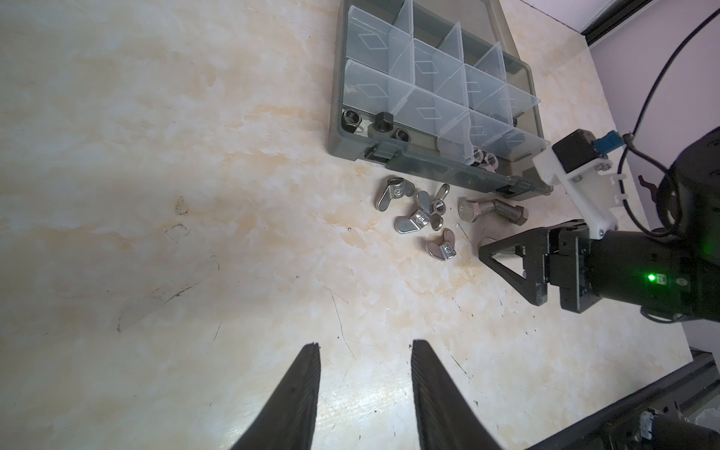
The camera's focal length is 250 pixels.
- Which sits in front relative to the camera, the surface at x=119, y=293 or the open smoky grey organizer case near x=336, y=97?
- the surface at x=119, y=293
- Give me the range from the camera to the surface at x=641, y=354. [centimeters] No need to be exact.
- approximately 40cm
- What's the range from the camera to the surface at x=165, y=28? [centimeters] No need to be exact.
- approximately 23cm
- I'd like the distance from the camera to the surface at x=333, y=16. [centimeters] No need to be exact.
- approximately 31cm
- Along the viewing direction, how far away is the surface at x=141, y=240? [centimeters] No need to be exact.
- approximately 18cm
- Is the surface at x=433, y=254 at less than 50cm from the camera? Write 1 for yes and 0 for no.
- 1
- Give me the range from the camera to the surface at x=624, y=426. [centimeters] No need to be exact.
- approximately 33cm
